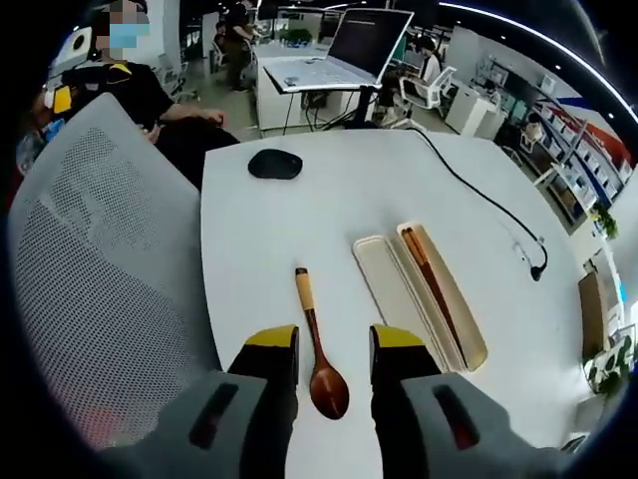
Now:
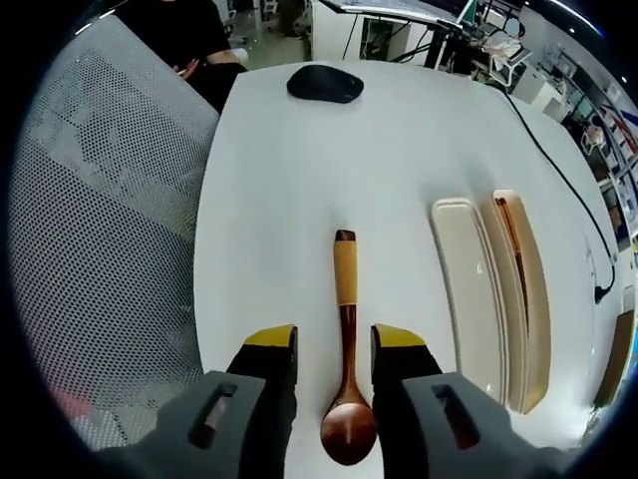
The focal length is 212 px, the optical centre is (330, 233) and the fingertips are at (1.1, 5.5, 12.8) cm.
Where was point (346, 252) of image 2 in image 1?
[304, 280]
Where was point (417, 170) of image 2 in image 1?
[343, 220]
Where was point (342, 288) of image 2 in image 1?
[304, 302]
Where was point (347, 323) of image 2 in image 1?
[311, 321]
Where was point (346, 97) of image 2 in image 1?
[291, 175]
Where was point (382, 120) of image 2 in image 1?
[318, 189]
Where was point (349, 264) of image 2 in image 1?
[306, 287]
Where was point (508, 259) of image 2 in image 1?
[415, 269]
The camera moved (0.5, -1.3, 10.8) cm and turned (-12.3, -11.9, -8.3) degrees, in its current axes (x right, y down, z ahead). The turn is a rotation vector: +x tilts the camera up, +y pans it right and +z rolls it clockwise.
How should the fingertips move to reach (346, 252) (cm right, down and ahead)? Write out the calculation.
Match in image 1: (304, 280)
Lens distortion: small
Without the rotation = (304, 280) rotated by (12.3, 11.9, 8.3) degrees = (345, 233)
Shift in y = 233 − 252 = -19 px
Pixels from centre = 233 − 233 = 0 px
Depth = (focal length × move down − pixels from centre × move ahead) ÷ shift = (212 × (-1.3) − 0 × 10.8) ÷ (-19) = (-275.6 − 0) ÷ (-19) = -275.6 ÷ (-19) = 14.5 cm
Right of the camera = (x − centre x) × depth ÷ focal length = (346 − 330) × 14.5 ÷ 212 = 1.1 cm
Down from the camera = (y − centre y) × depth ÷ focal length = (252 − 233) × 14.5 ÷ 212 = 1.3 cm
From the fingertips = (right, down, depth) − fingertips = (1.1, 1.3, 14.5) − (1.1, 5.5, 12.8) = (0.0, -4.2, 1.7) cm
Between the fingers? no
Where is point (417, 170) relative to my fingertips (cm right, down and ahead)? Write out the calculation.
Match in image 1: (343, 220)
Lens distortion: too large to triangulate
Depth ≈ 19.0 cm
Right of the camera ≈ 8.5 cm
Down from the camera ≈ -6.2 cm
From the fingertips = (right, down, depth) − fingertips = (8.5, -6.2, 19.0) − (1.1, 5.5, 12.8) = (7.4, -11.7, 6.2) cm
Between the fingers? no
